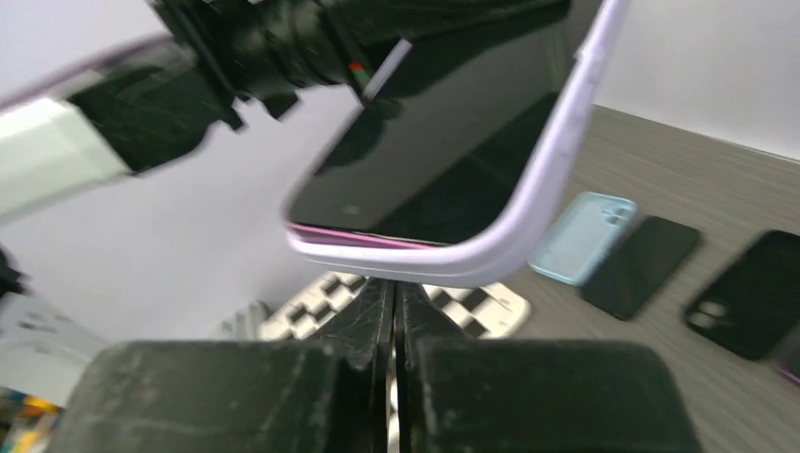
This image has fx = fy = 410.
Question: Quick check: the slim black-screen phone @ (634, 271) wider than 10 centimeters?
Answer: No

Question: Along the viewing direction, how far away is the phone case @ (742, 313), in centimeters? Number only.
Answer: 39.6

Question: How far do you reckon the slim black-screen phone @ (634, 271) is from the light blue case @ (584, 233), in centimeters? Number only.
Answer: 8.8

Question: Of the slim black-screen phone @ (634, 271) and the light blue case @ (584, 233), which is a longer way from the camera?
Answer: light blue case

